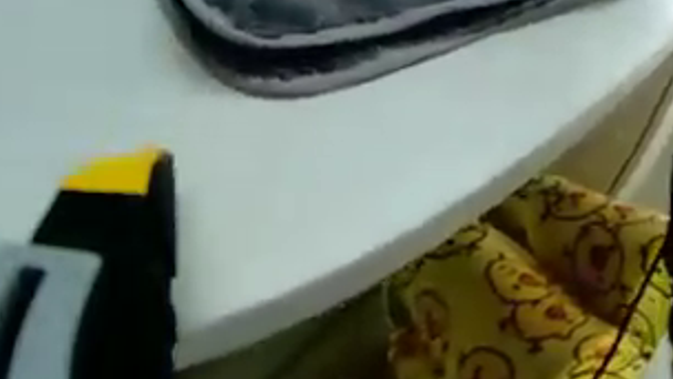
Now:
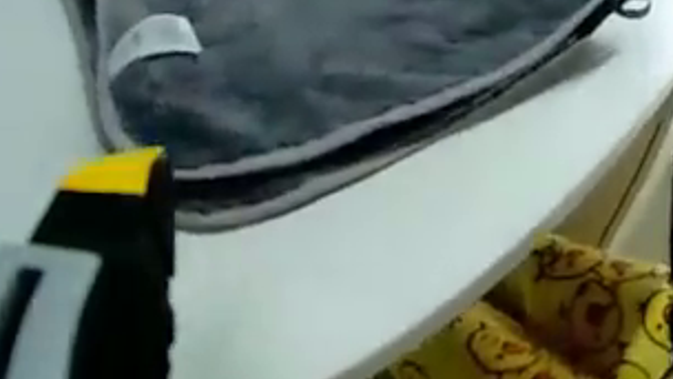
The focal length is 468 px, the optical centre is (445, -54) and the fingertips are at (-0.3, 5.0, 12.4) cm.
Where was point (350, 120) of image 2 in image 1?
[418, 5]
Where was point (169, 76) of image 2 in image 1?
out of view
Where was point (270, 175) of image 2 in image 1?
[346, 46]
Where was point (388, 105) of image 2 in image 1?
out of view
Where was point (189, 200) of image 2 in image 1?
[270, 67]
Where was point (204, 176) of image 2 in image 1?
[285, 44]
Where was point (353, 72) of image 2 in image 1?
out of view
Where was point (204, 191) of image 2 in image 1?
[284, 58]
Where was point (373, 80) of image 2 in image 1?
out of view
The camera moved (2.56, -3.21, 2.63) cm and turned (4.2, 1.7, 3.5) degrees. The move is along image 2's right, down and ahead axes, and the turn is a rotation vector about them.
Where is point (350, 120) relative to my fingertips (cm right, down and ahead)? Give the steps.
Same point in image 1: (418, 5)
Lens distortion: too large to triangulate
Estimated depth ≈ 19.5 cm
Right of the camera ≈ -4.2 cm
Down from the camera ≈ 7.7 cm
Offset = (right, down, depth) - fingertips = (-4.2, 7.7, 19.5) - (-0.3, 5.0, 12.4) = (-3.9, 2.7, 7.1) cm
Would the fingertips close on that exact spot? no
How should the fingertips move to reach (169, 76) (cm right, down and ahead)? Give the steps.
Same point in image 1: out of view, so can't triangulate
Estimated depth ≈ 17.8 cm
Right of the camera ≈ -12.4 cm
Down from the camera ≈ 5.8 cm
Offset = (right, down, depth) - fingertips = (-12.4, 5.8, 17.8) - (-0.3, 5.0, 12.4) = (-12.1, 0.8, 5.4) cm
Would the fingertips close on that exact spot? no
